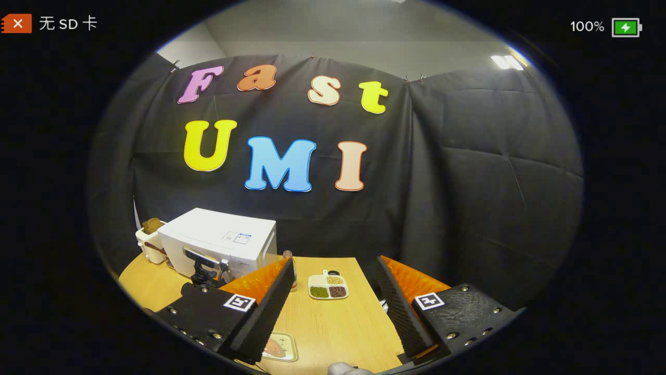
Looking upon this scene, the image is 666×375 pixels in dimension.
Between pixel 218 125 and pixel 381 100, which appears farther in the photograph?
pixel 381 100

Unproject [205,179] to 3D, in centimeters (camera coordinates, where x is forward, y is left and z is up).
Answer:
(68.7, 67.7, 7.0)

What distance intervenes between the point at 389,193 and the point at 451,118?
607 mm

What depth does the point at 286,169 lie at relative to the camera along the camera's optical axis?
2.648 feet

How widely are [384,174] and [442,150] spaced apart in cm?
36.5

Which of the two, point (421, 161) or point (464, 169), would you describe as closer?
point (464, 169)

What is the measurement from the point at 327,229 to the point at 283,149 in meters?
0.534

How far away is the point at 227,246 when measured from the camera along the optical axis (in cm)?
38.7

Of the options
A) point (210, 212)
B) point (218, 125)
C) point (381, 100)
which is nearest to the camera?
point (210, 212)

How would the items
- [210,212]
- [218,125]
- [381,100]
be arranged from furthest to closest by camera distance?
[381,100] → [218,125] → [210,212]

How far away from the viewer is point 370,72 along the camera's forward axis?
0.846m

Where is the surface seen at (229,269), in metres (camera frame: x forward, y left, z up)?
(0.359, 0.302, -0.256)

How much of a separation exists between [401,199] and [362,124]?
0.539m

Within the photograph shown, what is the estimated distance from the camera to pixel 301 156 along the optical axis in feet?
2.684

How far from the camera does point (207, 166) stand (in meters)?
0.676

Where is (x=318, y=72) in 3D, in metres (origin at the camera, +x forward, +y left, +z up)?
(0.759, 0.097, 0.806)

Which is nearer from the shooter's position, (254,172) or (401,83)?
(254,172)

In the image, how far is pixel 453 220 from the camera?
0.605 metres

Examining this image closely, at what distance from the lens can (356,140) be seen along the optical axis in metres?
0.880

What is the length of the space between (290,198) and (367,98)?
80.2 cm

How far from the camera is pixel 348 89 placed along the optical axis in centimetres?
82.7

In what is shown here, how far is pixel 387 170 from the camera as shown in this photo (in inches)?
36.40

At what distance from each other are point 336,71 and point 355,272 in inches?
50.35
